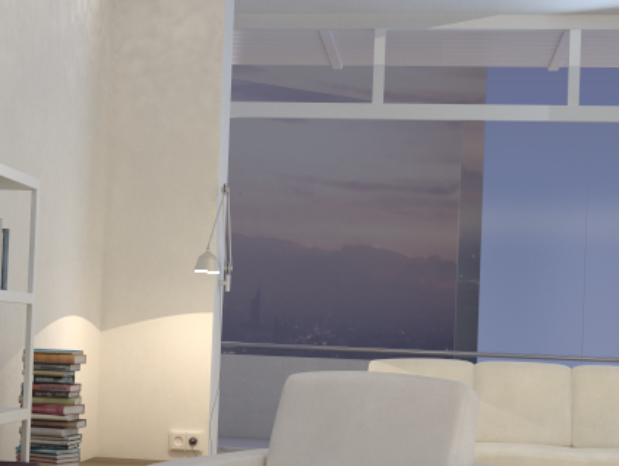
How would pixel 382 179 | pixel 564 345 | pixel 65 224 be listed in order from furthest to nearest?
pixel 382 179, pixel 564 345, pixel 65 224

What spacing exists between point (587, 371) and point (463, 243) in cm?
275

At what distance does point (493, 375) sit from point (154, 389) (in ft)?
6.82

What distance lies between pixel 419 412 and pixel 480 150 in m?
6.72

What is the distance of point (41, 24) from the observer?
6.72 metres

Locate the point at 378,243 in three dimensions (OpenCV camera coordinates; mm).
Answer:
(878, 146, 16773)

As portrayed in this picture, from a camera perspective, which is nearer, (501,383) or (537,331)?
(501,383)

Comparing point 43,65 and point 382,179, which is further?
point 382,179

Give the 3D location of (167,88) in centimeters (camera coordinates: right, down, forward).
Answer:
(-89, -90, 813)

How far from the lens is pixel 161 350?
800cm

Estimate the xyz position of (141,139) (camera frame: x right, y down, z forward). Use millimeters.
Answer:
(-1055, -581, 8122)

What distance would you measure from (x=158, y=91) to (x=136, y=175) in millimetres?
539

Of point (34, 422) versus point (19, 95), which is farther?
point (19, 95)

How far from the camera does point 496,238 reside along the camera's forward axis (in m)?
10.4

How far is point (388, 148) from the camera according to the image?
667 inches

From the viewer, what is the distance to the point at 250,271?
1566cm

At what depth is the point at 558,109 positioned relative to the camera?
34.3ft

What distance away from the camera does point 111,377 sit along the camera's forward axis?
801cm

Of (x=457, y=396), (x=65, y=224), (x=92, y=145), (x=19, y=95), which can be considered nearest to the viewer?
(x=457, y=396)

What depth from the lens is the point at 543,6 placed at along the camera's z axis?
10268mm

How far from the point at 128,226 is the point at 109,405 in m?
1.12

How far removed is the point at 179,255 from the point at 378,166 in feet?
29.5

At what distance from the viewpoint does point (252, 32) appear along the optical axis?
1103 cm
